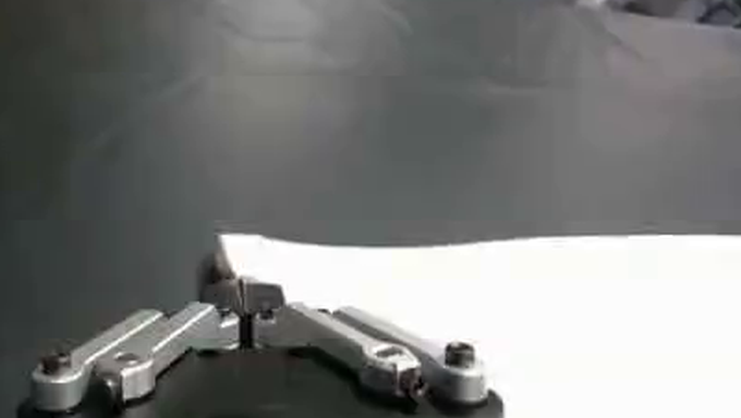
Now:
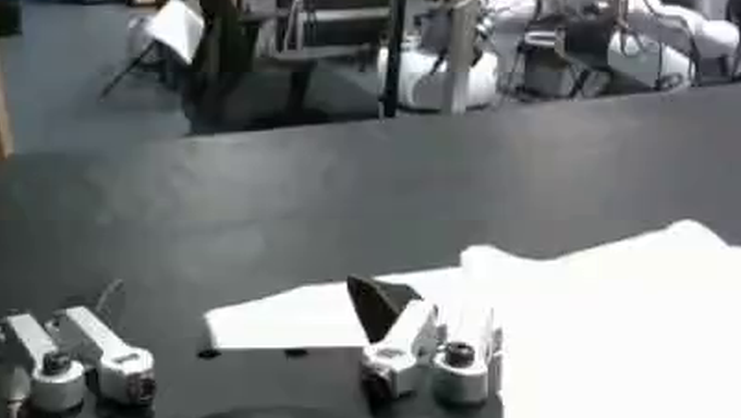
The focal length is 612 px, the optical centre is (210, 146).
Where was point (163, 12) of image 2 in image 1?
out of view
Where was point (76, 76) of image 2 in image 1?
out of view
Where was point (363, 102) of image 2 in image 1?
out of view
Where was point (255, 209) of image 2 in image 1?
[481, 75]
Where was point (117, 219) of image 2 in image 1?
[334, 48]
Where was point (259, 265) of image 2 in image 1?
[499, 137]
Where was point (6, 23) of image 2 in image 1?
out of view
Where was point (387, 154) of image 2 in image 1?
[611, 49]
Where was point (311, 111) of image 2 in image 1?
out of view
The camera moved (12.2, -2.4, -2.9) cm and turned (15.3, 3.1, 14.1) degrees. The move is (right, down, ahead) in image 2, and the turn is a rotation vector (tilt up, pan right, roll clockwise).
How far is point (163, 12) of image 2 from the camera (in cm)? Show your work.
Match in image 1: out of view, so can't triangulate
Depth by eye ≈ 358.2 cm
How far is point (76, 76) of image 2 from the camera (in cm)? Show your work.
Match in image 1: out of view, so can't triangulate
Depth by eye ≈ 388.9 cm
